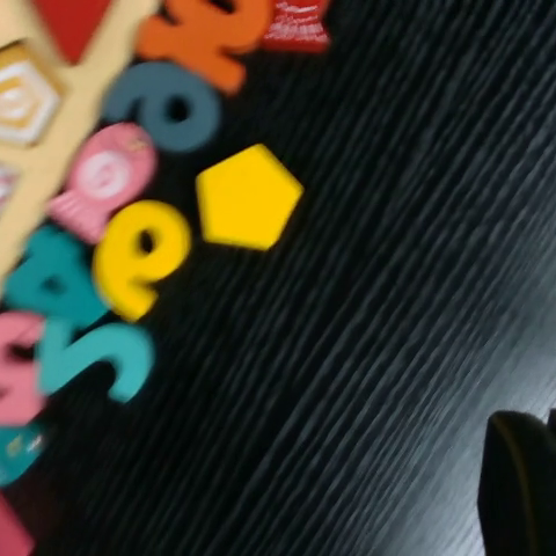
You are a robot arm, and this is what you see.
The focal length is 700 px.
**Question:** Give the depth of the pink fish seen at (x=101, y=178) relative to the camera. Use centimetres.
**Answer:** Depth: 24.6 cm.

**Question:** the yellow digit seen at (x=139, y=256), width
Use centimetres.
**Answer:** Something like 2.7 cm.

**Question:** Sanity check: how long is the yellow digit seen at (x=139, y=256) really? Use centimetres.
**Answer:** 4.0 cm, roughly.

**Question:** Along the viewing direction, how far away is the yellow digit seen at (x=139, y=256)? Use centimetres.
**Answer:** 25.0 cm or so.

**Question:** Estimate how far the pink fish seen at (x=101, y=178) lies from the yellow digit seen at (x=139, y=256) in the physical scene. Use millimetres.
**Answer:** approx 30 mm

